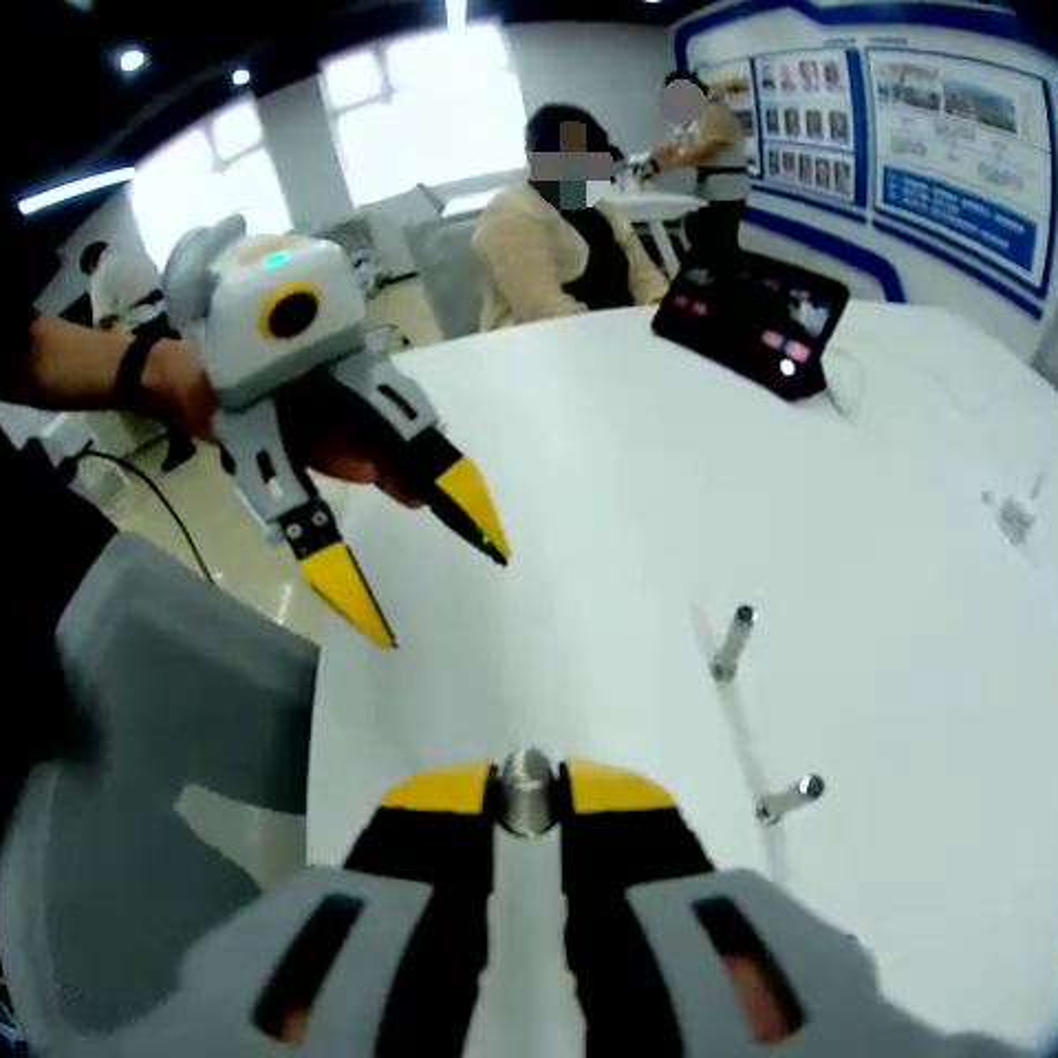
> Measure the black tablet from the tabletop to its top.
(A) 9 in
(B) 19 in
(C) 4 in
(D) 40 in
(C)
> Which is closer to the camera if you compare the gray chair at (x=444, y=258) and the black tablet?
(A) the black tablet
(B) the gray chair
(A)
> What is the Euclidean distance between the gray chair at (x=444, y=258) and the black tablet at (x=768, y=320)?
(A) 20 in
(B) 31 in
(B)
